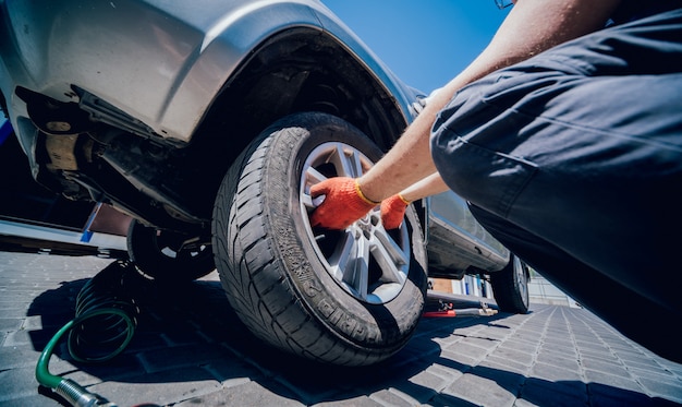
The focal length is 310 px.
Seen from the camera, of the tire seen at (315, 259) and the spot at (585, 22) the further one is the tire seen at (315, 259).
Ranking the spot at (266, 159) and the spot at (175, 178) by depth, the farther comes out as the spot at (175, 178).
The orange work glove seen at (339, 203) has a depth from the camera of 830 mm.
Between the spot at (175, 178) and the tire seen at (315, 259), the distance is 498 mm.
The z-distance from the camera to the spot at (280, 326) is 684 mm.
